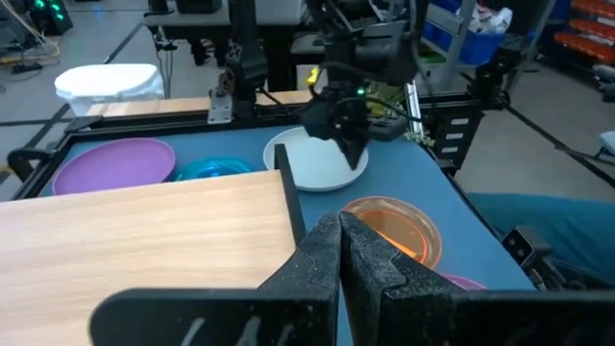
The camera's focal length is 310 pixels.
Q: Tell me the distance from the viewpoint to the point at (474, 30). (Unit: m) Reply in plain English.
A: As far as I can tell, the point at (474, 30) is 2.22 metres from the camera.
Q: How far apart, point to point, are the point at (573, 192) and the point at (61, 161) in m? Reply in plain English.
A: Measured in 3D, the distance from the point at (573, 192) to the point at (61, 161) is 2.43 metres.
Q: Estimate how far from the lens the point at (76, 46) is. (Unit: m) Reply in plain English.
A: The camera is separated from the point at (76, 46) by 3.57 metres.
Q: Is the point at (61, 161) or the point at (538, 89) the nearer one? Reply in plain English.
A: Weighing the point at (61, 161) against the point at (538, 89) for camera distance, the nearer is the point at (61, 161).
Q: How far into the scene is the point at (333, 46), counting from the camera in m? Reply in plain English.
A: Relative to the camera, the point at (333, 46) sits at a depth of 0.41 metres.
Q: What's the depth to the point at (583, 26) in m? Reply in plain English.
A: The scene depth at the point at (583, 26) is 3.08 metres.
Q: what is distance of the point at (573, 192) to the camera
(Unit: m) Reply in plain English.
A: The point at (573, 192) appears at a camera distance of 1.86 metres.
